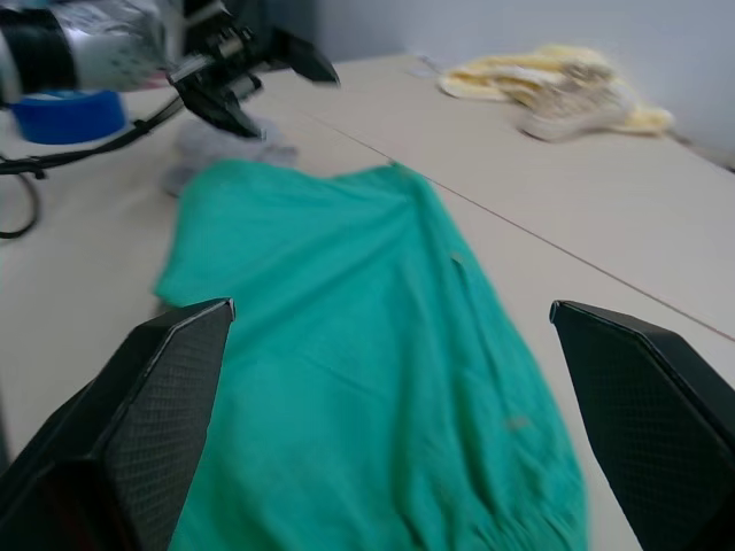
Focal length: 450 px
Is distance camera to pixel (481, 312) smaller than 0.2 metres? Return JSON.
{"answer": false}
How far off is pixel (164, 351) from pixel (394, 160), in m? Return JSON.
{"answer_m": 0.470}
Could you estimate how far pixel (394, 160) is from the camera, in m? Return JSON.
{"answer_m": 0.513}
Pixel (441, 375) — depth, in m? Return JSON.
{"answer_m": 0.236}
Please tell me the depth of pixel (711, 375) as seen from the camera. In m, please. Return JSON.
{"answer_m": 0.064}
